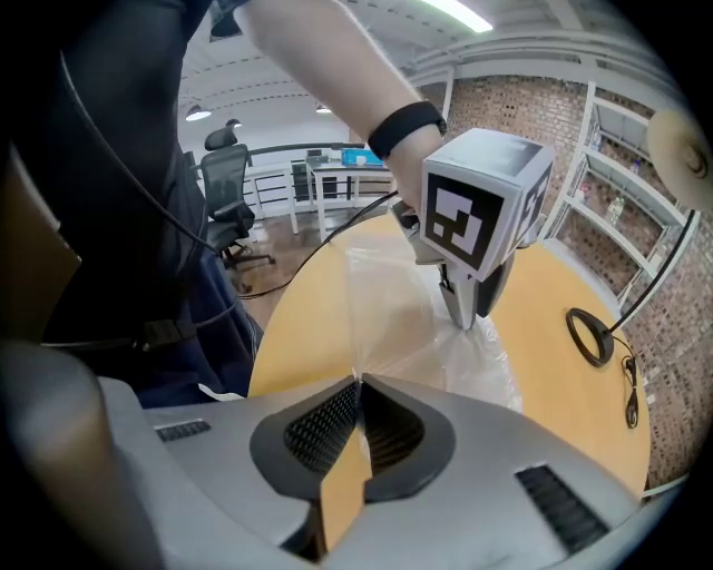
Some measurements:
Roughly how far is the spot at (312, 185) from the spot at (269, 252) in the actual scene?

I'd say 1.27 m.

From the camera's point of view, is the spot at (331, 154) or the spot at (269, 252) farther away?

The spot at (331, 154) is farther.

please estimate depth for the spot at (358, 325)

About 0.20 m from the camera.

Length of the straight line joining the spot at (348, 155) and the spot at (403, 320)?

Looks like 1.75 m.

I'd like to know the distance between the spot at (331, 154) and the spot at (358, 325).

It comes to 2.51 m.

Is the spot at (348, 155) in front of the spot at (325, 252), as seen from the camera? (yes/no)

no

